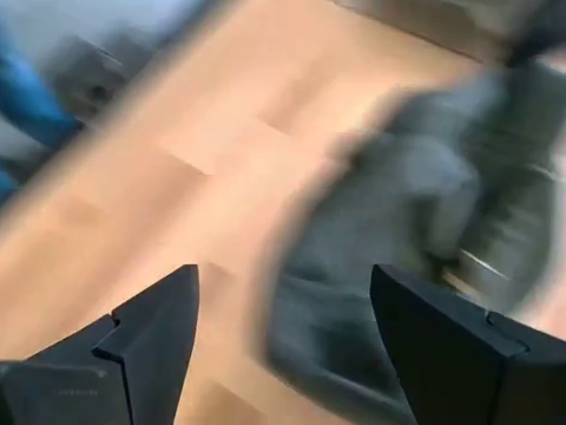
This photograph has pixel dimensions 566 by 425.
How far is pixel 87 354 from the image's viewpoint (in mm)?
56

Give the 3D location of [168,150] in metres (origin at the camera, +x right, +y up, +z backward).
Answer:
(-0.093, 0.050, -0.302)

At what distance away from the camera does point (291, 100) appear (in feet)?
1.13

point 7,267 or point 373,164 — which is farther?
point 373,164

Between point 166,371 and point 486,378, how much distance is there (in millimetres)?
58

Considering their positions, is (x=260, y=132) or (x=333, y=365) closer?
(x=333, y=365)

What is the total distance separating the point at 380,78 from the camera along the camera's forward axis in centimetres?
37.3

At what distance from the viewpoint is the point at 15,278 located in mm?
242

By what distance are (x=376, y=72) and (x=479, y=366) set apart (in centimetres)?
35.4

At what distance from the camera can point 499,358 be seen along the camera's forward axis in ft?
0.20

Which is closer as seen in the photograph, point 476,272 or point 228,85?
point 476,272

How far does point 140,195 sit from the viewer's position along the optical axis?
0.28 meters

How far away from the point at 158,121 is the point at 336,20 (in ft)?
0.72

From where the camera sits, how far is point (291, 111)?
1.111 feet

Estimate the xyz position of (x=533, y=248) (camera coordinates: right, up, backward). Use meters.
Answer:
(0.182, -0.026, -0.290)

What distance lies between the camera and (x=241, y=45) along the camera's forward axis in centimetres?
36.5

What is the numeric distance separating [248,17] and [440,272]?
0.30 meters

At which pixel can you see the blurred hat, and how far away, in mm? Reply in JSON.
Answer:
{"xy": [402, 237], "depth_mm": 295}
